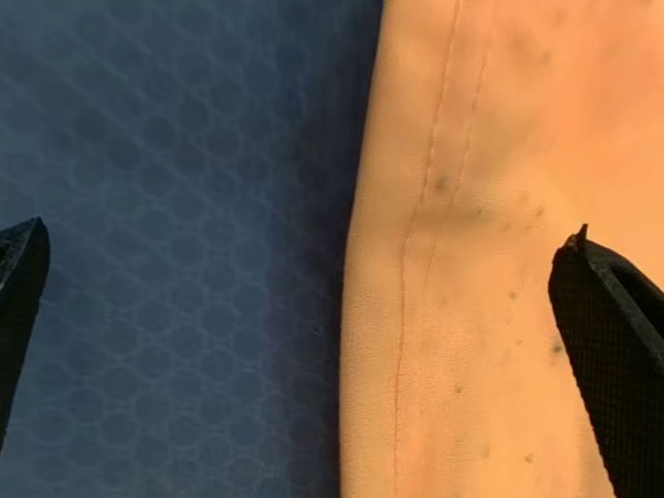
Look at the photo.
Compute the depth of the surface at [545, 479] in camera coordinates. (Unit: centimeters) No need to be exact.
It's 17 cm away.
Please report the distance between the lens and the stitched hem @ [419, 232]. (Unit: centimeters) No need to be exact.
About 15 cm.
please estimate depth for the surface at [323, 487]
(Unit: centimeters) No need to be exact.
That's 15 cm.
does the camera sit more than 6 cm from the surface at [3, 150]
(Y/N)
Y
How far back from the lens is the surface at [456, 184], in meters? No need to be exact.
Depth: 0.14 m.
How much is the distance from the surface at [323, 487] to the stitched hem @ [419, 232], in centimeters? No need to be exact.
About 6 cm apart.
